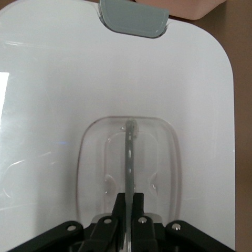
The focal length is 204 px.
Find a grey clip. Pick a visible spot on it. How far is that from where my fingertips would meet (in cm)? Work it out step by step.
Where the fingertips would meet: pixel (129, 205), depth ≈ 16.4 cm
Grey clip: pixel (133, 15), depth ≈ 20.7 cm
Ahead = object depth - fingertip depth = 20.7 - 16.4 = 4.3 cm
Right of the fingertips ≈ 0.1 cm
Down from the fingertips ≈ -17.8 cm
Distance = √(ahead² + right² + down²) = √(4.3² + 0.1² + (-17.8)²) = 18.3 cm
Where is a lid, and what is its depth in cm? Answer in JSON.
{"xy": [51, 105], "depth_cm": 19.3}
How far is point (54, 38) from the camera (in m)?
0.190
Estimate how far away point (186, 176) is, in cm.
21.6
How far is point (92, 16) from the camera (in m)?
0.196
